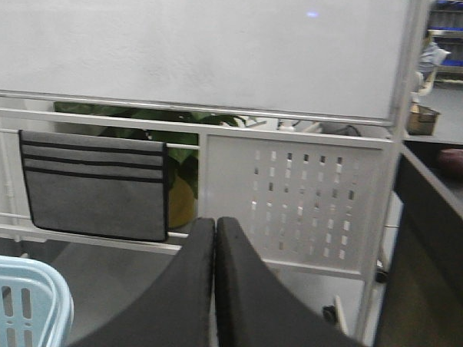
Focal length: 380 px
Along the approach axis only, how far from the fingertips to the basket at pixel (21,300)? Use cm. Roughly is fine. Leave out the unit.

18

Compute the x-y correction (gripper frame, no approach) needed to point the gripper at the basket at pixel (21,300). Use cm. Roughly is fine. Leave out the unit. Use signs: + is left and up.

[+18, -19]

